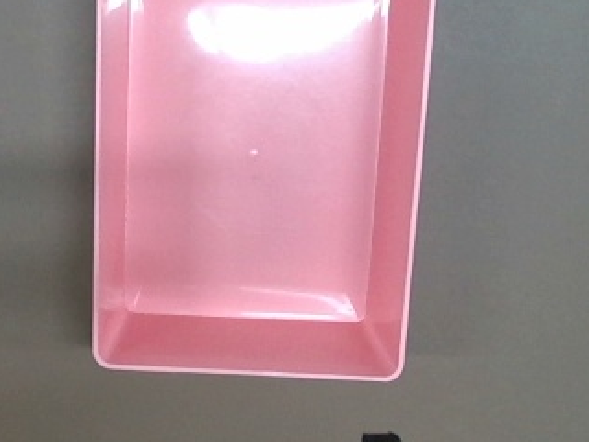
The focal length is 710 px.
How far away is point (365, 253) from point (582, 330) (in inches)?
8.25

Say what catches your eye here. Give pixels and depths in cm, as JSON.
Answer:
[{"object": "pink bin", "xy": [251, 365], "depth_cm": 57.5}]

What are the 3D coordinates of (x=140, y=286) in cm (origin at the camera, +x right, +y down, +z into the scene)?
(-14.0, 5.9, 64.1)

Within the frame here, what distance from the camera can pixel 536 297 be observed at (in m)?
0.671

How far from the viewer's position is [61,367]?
0.648m

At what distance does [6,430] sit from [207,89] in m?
0.374

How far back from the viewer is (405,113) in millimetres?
558

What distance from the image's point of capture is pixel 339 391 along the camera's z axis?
676 millimetres

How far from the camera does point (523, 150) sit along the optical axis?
2.098 ft

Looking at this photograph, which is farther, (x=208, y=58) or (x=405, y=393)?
(x=405, y=393)

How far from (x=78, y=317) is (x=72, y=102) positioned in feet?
0.645

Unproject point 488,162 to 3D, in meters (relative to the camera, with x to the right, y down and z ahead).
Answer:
(0.166, -0.051, 0.639)

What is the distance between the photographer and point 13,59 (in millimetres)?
582

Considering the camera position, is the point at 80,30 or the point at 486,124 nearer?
the point at 80,30

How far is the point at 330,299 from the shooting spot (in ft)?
2.152

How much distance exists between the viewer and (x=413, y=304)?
0.664 m

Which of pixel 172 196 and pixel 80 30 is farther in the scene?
pixel 172 196

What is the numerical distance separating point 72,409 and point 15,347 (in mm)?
80
